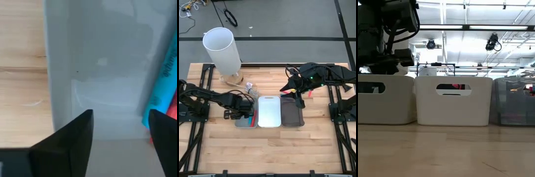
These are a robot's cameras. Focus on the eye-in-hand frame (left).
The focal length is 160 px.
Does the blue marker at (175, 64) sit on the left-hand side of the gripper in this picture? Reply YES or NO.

NO

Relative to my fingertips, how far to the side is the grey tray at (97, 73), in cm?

1.9 cm left

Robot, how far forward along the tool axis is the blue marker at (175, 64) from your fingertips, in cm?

2.8 cm

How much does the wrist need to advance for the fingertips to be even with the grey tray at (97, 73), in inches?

1.2 in

